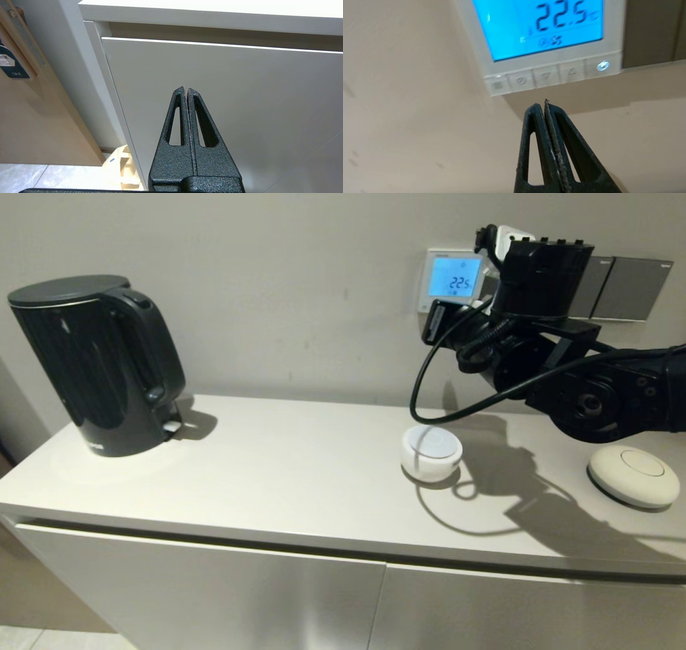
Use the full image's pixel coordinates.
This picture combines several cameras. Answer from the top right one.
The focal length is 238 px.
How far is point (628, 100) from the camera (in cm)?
17.8
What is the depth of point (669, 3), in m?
0.117
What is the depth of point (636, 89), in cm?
17.1
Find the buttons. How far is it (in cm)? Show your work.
Location: (546, 75)
Edge pixels: (534, 79), (559, 74)
Size in pixels = sqrt((559 - 534)^2 + (79 - 74)^2) = 25 px
Real size ≈ 1.5 cm
Depth = focal length * real size / size in pixels = 238 * 1.5 / 25 = 14.3 cm
